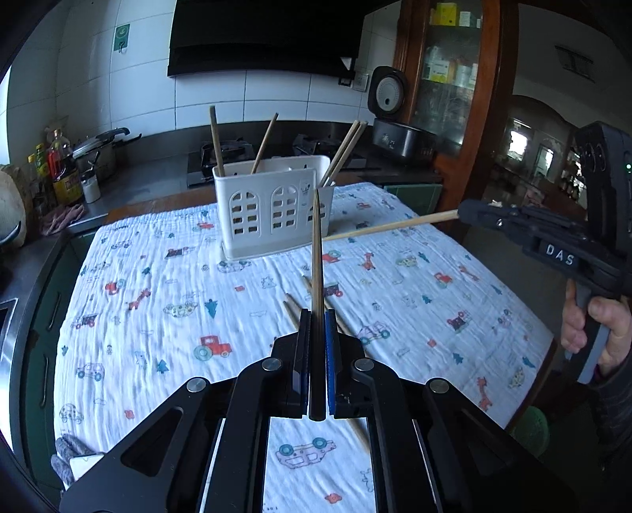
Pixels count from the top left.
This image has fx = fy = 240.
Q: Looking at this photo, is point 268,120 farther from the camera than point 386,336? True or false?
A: true
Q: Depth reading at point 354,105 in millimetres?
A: about 1183 millimeters
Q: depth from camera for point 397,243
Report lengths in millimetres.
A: about 472 millimeters
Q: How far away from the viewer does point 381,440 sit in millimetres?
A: about 48 millimeters
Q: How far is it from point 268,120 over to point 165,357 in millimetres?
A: about 1122 millimeters
